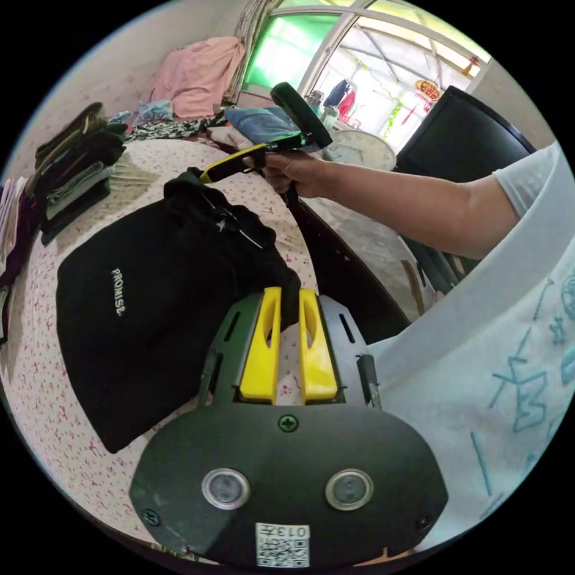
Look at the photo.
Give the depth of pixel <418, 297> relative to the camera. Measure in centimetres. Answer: ~48.7 cm
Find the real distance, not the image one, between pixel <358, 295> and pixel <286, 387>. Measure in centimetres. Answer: ~33.3 cm
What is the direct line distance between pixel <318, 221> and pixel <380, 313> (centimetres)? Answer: ~32.5 cm
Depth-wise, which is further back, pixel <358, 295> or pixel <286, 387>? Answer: pixel <358, 295>
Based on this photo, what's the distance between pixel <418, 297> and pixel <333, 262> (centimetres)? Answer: ~33.1 cm
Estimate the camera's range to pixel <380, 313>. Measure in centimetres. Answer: ~45.2 cm
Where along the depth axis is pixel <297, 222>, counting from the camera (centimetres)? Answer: ~50.6 cm
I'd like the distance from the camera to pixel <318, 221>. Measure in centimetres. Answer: ~47.4 cm
